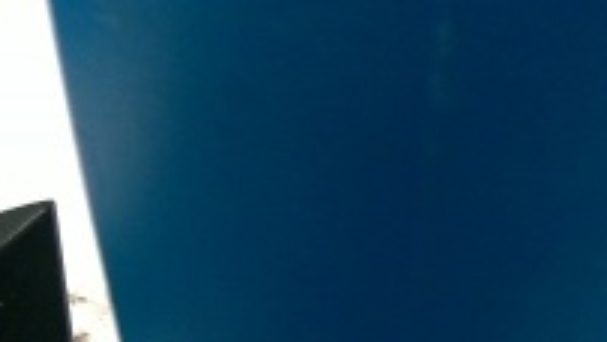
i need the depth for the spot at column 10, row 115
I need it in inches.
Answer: 10.2 inches
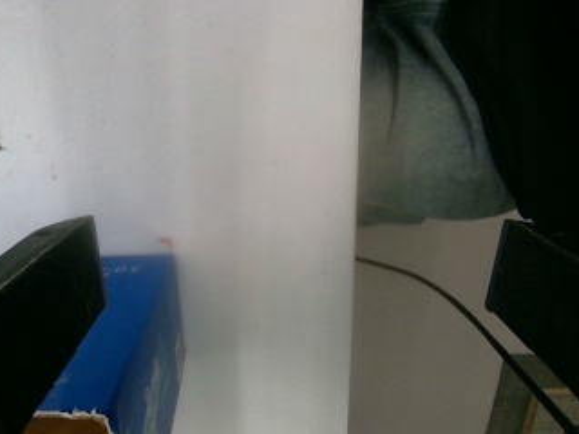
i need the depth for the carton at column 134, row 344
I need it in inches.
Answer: 7.6 inches
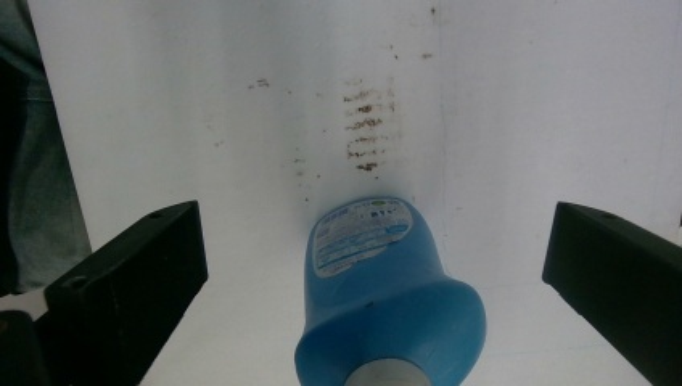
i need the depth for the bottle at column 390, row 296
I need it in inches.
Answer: 5.9 inches
